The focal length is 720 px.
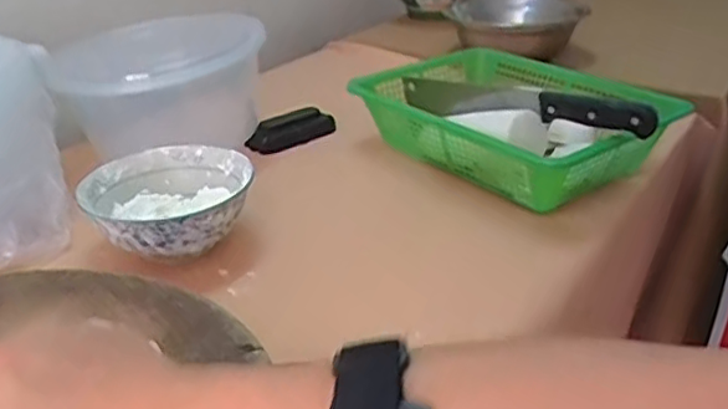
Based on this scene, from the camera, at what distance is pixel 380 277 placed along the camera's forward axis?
0.85 meters

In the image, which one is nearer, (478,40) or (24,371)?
(24,371)

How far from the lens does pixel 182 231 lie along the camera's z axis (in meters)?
0.56

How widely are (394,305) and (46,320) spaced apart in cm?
46.7

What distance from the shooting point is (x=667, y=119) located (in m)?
0.70

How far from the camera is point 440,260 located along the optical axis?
762 millimetres

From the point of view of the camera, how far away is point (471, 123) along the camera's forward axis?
707 mm

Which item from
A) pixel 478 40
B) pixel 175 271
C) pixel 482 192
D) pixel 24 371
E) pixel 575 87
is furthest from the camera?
pixel 478 40

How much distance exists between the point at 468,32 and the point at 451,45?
73 millimetres

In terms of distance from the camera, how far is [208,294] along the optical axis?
0.58 meters

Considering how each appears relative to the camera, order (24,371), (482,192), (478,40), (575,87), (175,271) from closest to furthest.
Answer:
1. (24,371)
2. (175,271)
3. (482,192)
4. (575,87)
5. (478,40)

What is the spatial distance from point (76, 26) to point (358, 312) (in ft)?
1.78

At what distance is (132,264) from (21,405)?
0.38m

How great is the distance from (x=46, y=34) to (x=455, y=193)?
0.60 metres

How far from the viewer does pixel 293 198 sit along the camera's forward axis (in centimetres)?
82.5

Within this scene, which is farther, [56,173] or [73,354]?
[56,173]

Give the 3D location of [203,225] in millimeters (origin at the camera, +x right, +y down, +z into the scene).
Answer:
(-128, 17, 570)

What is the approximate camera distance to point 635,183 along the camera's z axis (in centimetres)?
74.7

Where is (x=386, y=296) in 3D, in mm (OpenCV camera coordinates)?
(28, 111, 864)

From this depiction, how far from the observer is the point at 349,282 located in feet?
2.89

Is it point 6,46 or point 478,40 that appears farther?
point 478,40

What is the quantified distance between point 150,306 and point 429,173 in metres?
0.34

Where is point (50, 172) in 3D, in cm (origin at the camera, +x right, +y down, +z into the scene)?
(-28.4, -2.9, 64.7)
